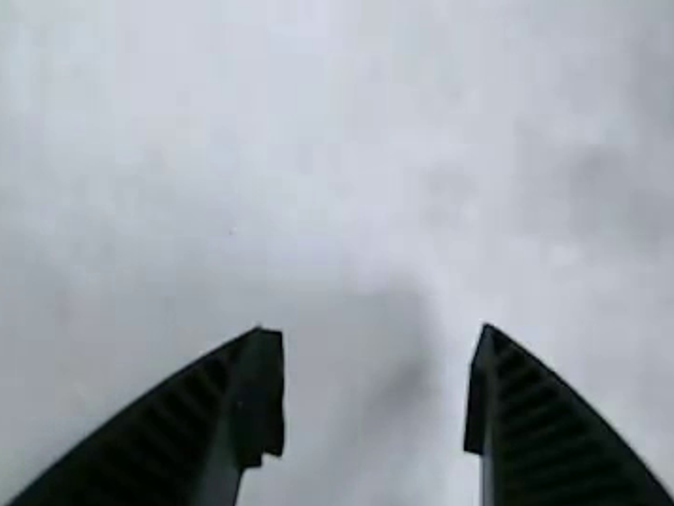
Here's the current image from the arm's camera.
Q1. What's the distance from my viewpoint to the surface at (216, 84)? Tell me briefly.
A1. Along the camera's viewing axis, the surface at (216, 84) is 14cm out.

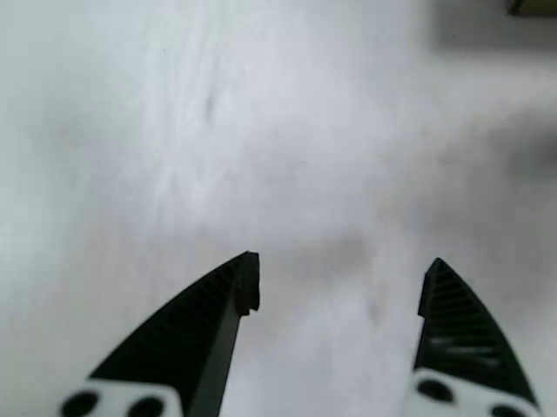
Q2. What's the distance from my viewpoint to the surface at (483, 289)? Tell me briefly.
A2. Along the camera's viewing axis, the surface at (483, 289) is 14cm out.

